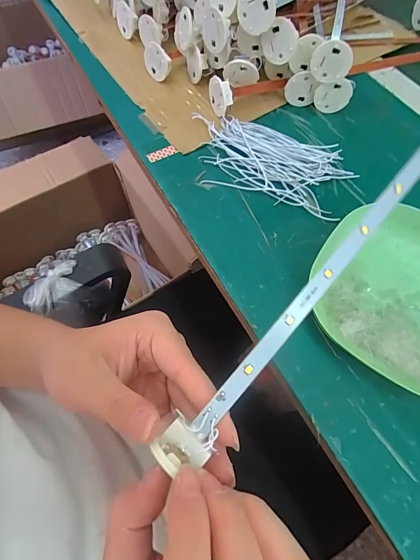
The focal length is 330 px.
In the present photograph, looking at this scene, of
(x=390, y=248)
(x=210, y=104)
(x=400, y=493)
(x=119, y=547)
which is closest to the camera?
(x=119, y=547)

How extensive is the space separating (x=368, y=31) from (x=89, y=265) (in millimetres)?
521

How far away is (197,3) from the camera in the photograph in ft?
1.23

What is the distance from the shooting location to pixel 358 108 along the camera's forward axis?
0.36 metres

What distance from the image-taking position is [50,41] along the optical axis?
1.51m

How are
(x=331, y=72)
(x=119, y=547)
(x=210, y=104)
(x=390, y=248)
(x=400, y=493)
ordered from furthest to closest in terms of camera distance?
(x=210, y=104) → (x=331, y=72) → (x=390, y=248) → (x=400, y=493) → (x=119, y=547)

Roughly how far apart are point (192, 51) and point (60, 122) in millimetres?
1168

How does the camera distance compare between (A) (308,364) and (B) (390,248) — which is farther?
(B) (390,248)

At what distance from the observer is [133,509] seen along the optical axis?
145 mm

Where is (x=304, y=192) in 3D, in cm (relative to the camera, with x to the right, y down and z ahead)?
(9.2, -8.7, 31.5)

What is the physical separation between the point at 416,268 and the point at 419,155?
0.13 m

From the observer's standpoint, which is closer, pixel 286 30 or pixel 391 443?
pixel 391 443

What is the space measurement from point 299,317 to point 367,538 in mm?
967

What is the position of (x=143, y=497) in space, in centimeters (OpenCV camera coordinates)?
(-2.9, 9.4, 14.6)

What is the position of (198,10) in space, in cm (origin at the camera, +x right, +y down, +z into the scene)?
(-1.4, -32.8, 38.0)

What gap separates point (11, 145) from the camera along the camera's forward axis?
140.5cm

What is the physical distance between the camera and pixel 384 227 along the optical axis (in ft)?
0.96

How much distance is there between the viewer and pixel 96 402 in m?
0.17

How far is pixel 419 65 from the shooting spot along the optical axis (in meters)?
0.42

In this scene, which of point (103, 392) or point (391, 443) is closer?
point (103, 392)

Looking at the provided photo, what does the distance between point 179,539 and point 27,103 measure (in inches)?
59.93

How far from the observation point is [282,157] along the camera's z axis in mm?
330

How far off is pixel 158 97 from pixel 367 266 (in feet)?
1.00
